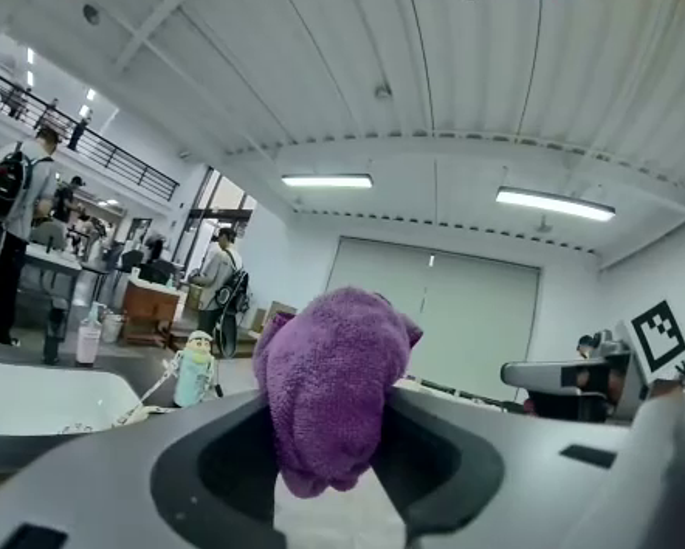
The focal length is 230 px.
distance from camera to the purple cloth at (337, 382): 82 millimetres
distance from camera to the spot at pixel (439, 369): 3382 millimetres
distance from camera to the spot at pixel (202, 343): 566 millimetres
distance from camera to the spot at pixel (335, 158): 2492 millimetres
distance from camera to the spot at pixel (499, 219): 2950 millimetres
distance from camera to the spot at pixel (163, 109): 1962 millimetres
